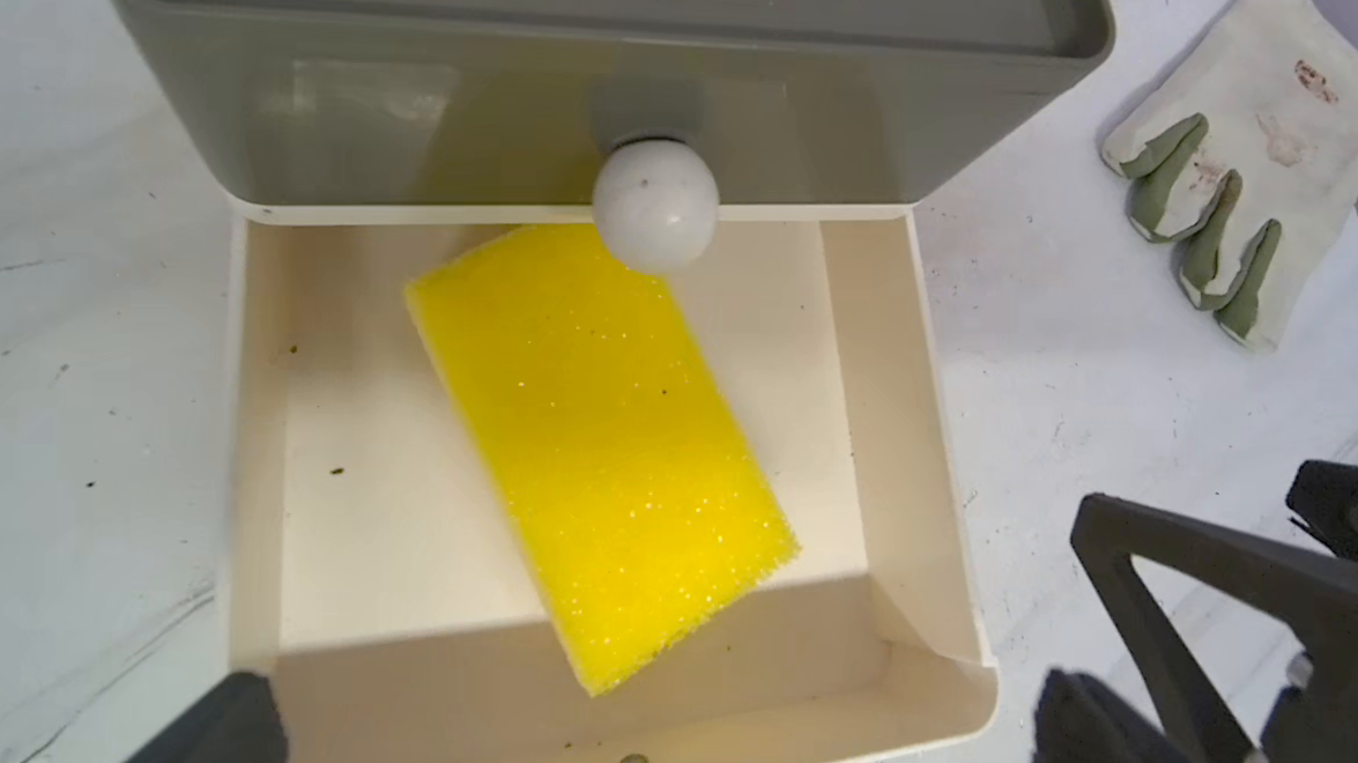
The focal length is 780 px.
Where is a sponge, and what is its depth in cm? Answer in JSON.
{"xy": [635, 491], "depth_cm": 21.4}
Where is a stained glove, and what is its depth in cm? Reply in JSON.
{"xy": [1244, 154], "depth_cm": 48.5}
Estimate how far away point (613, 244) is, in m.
0.173
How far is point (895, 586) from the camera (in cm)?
25.8
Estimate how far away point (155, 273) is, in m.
0.310
